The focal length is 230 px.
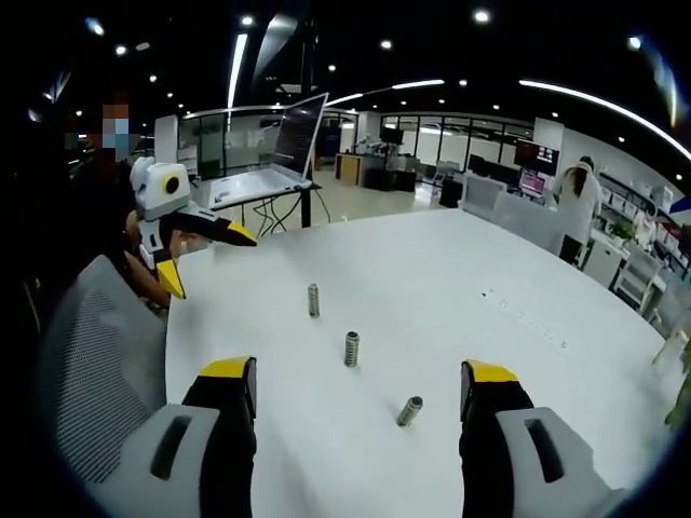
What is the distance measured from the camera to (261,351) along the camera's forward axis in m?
0.282

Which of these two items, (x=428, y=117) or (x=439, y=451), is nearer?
(x=439, y=451)

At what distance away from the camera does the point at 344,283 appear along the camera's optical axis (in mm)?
442

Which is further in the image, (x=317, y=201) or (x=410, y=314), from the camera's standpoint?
(x=317, y=201)

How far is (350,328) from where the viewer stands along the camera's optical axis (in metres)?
0.338

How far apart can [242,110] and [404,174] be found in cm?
467.6

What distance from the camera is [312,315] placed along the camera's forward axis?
0.357 meters

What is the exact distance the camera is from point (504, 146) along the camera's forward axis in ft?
14.376

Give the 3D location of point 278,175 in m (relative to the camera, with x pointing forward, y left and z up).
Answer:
(0.646, 0.241, 0.276)

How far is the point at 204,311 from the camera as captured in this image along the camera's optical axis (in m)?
0.331

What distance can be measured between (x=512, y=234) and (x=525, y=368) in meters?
0.772

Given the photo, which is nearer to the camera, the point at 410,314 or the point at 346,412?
the point at 346,412

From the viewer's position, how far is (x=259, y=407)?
0.208m

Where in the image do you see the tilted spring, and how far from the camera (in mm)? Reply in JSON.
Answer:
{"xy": [409, 410], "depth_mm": 184}

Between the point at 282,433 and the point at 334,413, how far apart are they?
0.207 ft

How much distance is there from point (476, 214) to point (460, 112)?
4659 millimetres

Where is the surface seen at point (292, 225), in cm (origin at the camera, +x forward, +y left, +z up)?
(274.8, 79.0, 48.4)

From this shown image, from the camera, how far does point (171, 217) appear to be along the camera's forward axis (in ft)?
0.763
